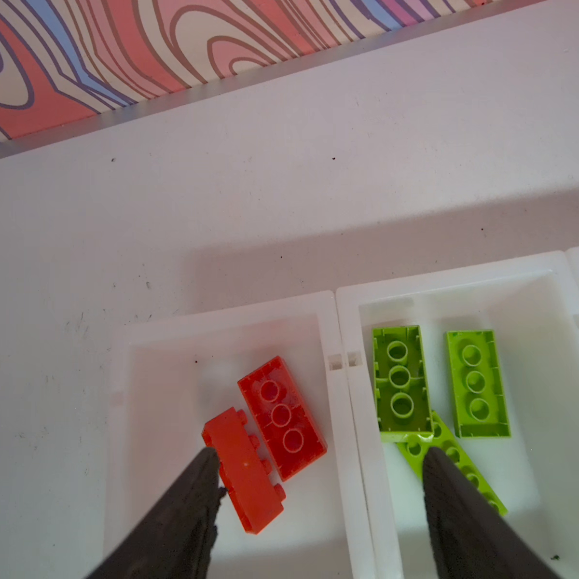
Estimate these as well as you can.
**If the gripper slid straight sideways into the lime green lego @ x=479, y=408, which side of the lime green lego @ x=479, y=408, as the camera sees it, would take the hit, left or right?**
left

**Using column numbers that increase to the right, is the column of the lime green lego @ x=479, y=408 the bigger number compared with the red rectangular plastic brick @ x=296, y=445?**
yes

